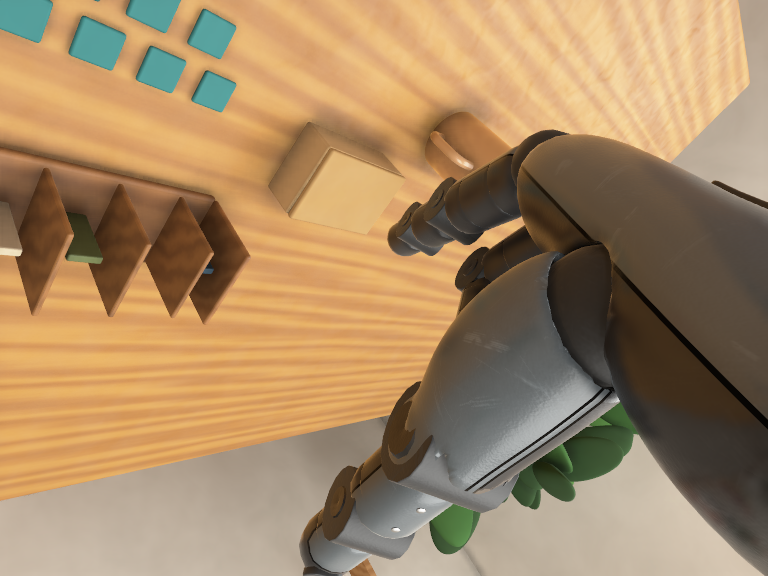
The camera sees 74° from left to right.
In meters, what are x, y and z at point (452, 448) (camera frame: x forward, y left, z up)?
(0.099, -0.013, -0.031)

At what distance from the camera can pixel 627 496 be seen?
216.4cm

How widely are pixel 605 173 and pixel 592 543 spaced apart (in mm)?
2576

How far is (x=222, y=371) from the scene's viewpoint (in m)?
0.822

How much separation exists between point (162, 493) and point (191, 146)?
1.753 m

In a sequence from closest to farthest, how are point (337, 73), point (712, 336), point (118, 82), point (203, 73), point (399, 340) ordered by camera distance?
1. point (712, 336)
2. point (118, 82)
3. point (203, 73)
4. point (337, 73)
5. point (399, 340)

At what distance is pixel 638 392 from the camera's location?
68 millimetres

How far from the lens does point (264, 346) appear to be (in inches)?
32.90

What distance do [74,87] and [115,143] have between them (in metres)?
0.059

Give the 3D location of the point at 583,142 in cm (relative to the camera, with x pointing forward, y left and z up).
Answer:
(11.1, -4.3, 3.1)

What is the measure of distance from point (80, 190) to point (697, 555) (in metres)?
2.424

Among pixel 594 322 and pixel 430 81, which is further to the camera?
pixel 430 81

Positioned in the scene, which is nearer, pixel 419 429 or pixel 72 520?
pixel 419 429

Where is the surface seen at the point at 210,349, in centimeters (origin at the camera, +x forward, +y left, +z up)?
(75.9, 25.7, -9.1)

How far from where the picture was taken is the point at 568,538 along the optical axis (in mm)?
2301

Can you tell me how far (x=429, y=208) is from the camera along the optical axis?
0.177 m

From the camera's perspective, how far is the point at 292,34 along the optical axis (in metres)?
0.468

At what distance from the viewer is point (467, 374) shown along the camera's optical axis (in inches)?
3.65

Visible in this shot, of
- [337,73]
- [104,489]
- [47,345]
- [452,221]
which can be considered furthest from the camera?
[104,489]

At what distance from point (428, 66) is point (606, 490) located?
218.0 cm

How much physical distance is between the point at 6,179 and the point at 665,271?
492mm

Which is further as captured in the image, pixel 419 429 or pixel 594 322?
pixel 419 429

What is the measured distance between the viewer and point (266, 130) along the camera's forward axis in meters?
0.530
